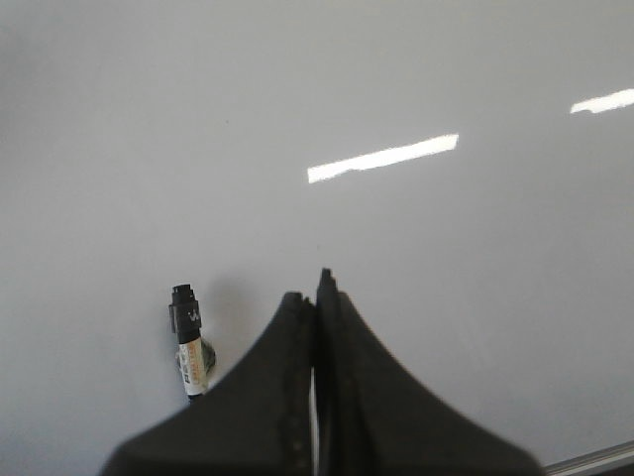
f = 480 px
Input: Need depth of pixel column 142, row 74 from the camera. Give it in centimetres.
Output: 39.4 cm
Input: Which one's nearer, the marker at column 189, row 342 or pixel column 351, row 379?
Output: Pixel column 351, row 379
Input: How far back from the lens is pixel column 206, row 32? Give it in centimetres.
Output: 39.8 cm
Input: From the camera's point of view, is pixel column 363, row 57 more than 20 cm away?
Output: Yes
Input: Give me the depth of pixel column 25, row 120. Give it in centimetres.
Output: 38.8 cm
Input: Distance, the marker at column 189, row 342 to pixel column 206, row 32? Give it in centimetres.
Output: 24.7 cm
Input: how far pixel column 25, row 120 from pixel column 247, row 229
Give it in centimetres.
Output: 19.4 cm
